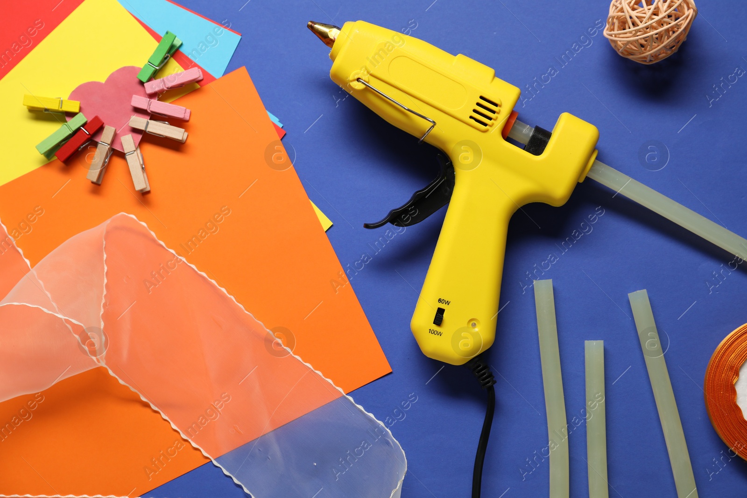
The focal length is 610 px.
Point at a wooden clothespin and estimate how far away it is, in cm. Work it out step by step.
Position in the image: (160, 108)
Opposite edges: (132, 100), (189, 115)
Apparent size = sqrt((189 - 132)^2 + (115 - 100)^2) = 59 px
Physical size: about 3.5 cm
Distance from the camera = focal length * physical size / apparent size = 610 * 3.5 / 59 = 36.2 cm
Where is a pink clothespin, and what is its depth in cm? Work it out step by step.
Position in the image: (173, 80)
Opposite edges: (145, 89), (201, 72)
Apparent size = sqrt((201 - 145)^2 + (89 - 72)^2) = 59 px
Physical size: about 3.5 cm
Distance from the camera = focal length * physical size / apparent size = 610 * 3.5 / 59 = 36.2 cm
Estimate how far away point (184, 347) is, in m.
0.368
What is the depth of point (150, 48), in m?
0.373
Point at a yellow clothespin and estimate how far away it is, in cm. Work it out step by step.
Position in the image: (51, 104)
Opposite edges: (23, 101), (80, 108)
Apparent size = sqrt((80 - 23)^2 + (108 - 101)^2) = 57 px
Physical size: about 3.4 cm
Distance from the camera = focal length * physical size / apparent size = 610 * 3.4 / 57 = 36.4 cm
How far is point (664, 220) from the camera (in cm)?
36.9
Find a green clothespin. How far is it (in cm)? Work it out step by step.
Position in the image: (160, 56)
Opposite edges: (140, 80), (175, 35)
Apparent size = sqrt((175 - 140)^2 + (80 - 35)^2) = 57 px
Physical size: about 3.4 cm
Distance from the camera = focal length * physical size / apparent size = 610 * 3.4 / 57 = 36.4 cm
